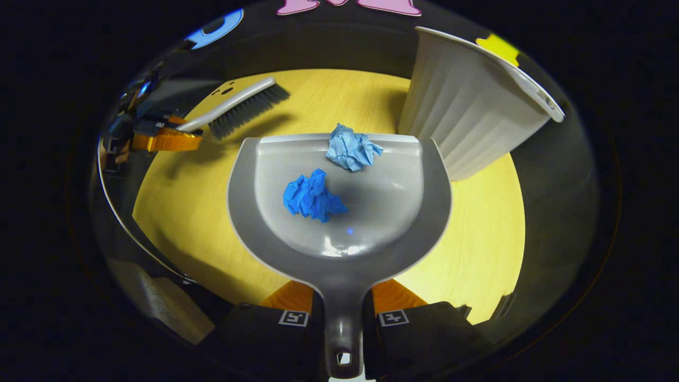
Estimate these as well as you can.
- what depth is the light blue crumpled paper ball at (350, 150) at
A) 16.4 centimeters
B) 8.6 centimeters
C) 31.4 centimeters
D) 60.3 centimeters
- A) 16.4 centimeters
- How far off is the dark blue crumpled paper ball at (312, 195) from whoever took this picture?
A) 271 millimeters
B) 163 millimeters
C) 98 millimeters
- B) 163 millimeters
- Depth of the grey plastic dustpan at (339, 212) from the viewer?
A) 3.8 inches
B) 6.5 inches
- B) 6.5 inches
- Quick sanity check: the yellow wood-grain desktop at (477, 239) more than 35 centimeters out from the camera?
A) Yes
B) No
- B) No
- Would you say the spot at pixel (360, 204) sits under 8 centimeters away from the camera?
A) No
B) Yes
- A) No
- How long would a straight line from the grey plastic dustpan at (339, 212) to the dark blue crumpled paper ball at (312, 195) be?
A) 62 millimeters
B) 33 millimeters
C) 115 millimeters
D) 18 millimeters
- B) 33 millimeters
